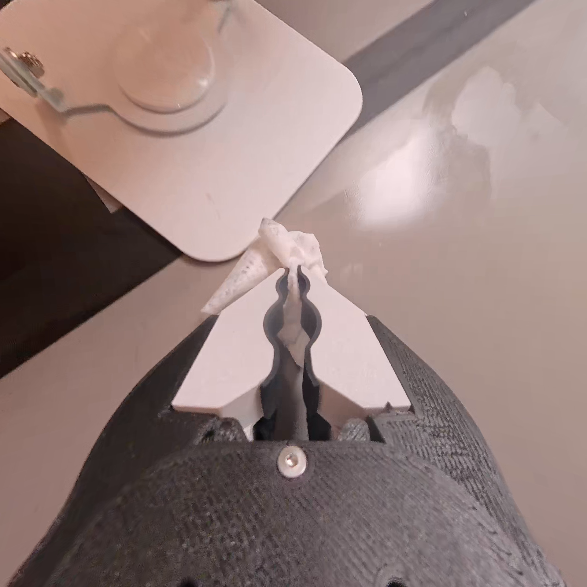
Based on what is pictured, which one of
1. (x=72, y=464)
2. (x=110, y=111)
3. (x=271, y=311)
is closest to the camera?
(x=271, y=311)

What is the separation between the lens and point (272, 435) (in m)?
0.141

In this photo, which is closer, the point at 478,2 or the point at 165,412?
the point at 165,412

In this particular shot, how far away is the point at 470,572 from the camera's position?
3.8 cm

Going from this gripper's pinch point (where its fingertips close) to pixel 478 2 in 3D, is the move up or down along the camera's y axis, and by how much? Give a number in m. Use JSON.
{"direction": "up", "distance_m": 0.208}

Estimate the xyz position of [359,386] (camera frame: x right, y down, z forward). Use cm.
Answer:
(1.9, 2.6, 6.9)

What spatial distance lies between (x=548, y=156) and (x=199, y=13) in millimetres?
262

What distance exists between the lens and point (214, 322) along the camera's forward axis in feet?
0.303

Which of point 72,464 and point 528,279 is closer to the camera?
point 72,464

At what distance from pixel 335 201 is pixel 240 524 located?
16.2 centimetres

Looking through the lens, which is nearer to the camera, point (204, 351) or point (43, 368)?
point (204, 351)

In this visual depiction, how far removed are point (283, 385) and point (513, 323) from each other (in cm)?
15.3

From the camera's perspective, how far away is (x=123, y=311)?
147 mm

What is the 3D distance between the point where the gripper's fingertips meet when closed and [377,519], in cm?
12.3

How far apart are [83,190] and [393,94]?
21.8 centimetres

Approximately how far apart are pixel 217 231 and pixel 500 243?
0.186 m

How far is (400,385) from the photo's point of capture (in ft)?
0.230

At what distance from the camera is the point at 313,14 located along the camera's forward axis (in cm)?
18.0

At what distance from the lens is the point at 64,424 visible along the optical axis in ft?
0.450

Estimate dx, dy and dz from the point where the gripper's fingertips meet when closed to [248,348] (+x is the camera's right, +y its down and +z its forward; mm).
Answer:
(-15, 32, -71)

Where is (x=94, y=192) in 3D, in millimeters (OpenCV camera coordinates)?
(-125, -63, 155)

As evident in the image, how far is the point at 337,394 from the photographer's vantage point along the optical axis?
67 millimetres

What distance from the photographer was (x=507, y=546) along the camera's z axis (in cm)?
4.0

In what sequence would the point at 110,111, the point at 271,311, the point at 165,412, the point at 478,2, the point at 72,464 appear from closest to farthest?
the point at 165,412 → the point at 271,311 → the point at 72,464 → the point at 110,111 → the point at 478,2

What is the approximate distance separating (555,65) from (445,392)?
0.910ft

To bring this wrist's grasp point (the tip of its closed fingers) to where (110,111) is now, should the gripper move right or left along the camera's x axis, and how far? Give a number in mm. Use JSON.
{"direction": "left", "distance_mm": 118}

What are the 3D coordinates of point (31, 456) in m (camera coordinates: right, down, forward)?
(-0.143, 0.089, 0.134)
